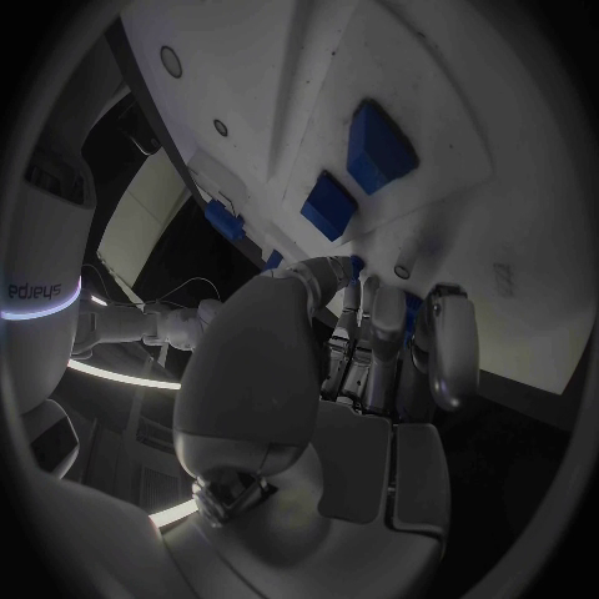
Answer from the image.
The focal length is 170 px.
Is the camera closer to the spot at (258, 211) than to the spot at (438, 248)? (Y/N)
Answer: N
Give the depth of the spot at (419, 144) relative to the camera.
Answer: about 3cm
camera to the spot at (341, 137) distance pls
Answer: about 5cm
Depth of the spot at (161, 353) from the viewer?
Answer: about 116cm
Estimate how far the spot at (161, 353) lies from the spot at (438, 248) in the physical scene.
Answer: about 175cm
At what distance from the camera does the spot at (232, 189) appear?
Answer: about 14cm
